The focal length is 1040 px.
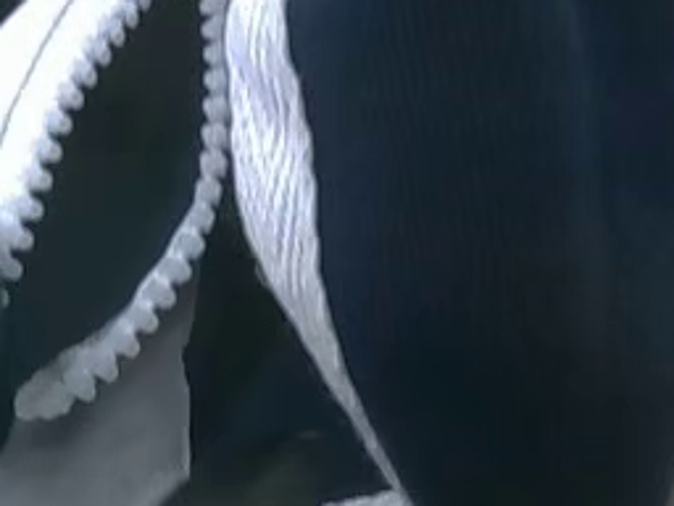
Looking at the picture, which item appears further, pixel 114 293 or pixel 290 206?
pixel 114 293

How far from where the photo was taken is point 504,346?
0.096 m

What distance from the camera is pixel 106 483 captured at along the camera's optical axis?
14.1cm

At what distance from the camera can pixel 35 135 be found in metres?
0.131

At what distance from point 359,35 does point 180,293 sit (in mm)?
55

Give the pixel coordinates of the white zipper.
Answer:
(217,101)

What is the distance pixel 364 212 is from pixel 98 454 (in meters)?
0.064

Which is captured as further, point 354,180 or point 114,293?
point 114,293

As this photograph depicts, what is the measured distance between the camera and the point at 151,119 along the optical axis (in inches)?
5.37

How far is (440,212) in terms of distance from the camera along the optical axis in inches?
3.76

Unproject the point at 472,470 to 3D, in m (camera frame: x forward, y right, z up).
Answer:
(0.099, 0.013, -0.021)

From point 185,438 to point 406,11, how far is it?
0.239 ft

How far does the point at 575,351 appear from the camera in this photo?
0.097 m

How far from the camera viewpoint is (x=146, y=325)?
13.7 centimetres

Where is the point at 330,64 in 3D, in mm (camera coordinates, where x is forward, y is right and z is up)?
(97, 0, 17)

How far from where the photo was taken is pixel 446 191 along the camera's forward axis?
0.095 meters
